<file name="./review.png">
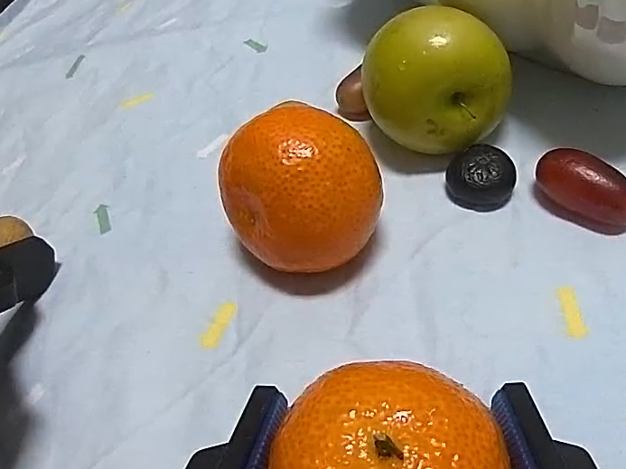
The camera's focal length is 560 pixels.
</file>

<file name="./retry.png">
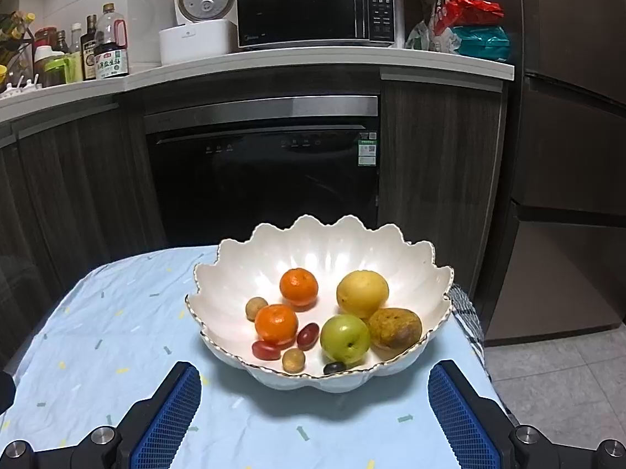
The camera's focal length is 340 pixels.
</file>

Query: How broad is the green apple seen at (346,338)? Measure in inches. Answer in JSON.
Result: {"result_in": 1.9}
